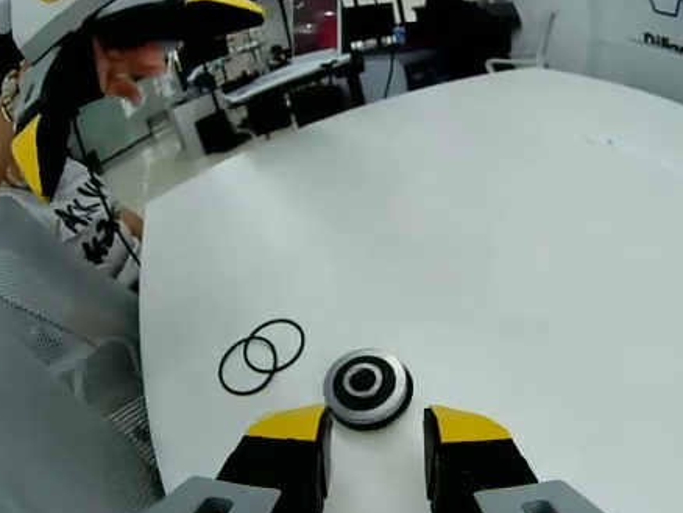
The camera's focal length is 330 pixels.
Input: What's the distance to the point at (189, 254) from the camera position?
Output: 32.7 centimeters
Input: What's the distance to the point at (325, 130) from the camera position?
Output: 55.1 centimeters
Input: What's the distance to the point at (516, 437) from the camera position?
Output: 12.4 centimeters
Input: What's the distance to the point at (424, 161) from the camera position?
Output: 36.3 centimeters
